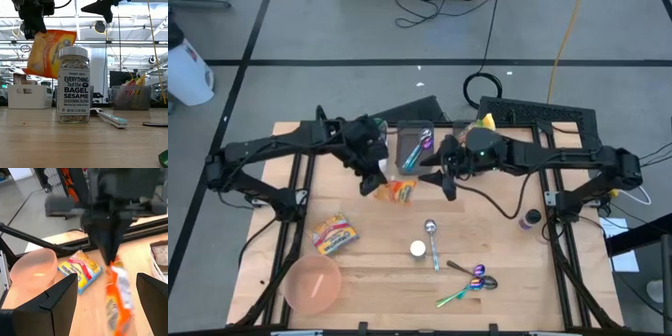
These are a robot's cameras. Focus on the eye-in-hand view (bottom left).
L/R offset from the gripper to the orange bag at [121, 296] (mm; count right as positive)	29
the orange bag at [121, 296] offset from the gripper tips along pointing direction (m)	0.07
